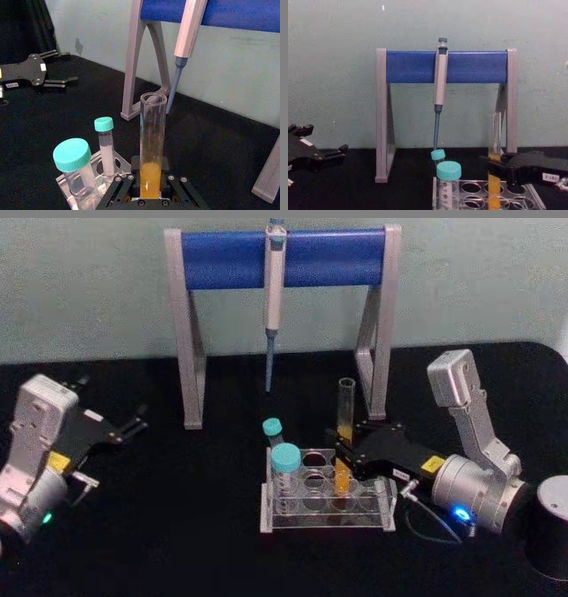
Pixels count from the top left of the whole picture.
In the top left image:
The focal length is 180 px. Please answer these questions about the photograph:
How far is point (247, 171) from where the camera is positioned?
285 mm

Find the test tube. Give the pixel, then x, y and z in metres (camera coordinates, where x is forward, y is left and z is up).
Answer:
[153, 131], at (0.118, -0.008, -0.017)

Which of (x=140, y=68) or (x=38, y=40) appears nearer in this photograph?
(x=140, y=68)

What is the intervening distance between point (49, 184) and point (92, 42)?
0.555m

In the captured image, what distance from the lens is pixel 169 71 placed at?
49.3 centimetres

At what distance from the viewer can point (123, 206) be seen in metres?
0.098

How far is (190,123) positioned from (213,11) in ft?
0.726

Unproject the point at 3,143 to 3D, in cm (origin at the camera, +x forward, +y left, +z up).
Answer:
(36.6, 27.3, -7.6)

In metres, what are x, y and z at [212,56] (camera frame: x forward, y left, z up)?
(0.395, -0.157, 0.105)

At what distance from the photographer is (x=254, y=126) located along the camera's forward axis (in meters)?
0.367

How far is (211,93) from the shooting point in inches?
17.14

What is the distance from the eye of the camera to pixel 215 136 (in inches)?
13.91

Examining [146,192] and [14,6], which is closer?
[146,192]

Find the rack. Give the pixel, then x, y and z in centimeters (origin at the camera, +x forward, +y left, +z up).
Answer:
[69, 193], at (21.2, 8.1, -10.2)

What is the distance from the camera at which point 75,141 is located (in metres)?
0.188

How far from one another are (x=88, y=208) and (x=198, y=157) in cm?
19.4

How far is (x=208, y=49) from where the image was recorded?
15.59 inches

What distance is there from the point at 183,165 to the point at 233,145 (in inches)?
4.16

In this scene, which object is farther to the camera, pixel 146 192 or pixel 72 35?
pixel 72 35
